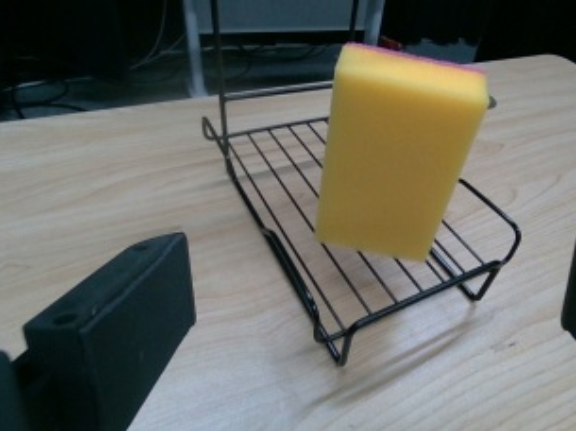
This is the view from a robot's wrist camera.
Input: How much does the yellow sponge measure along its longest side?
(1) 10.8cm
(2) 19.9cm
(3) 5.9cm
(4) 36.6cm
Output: (1)
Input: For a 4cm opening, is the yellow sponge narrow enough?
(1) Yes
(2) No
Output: (2)
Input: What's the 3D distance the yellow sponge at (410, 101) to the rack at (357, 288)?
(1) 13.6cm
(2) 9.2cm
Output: (1)
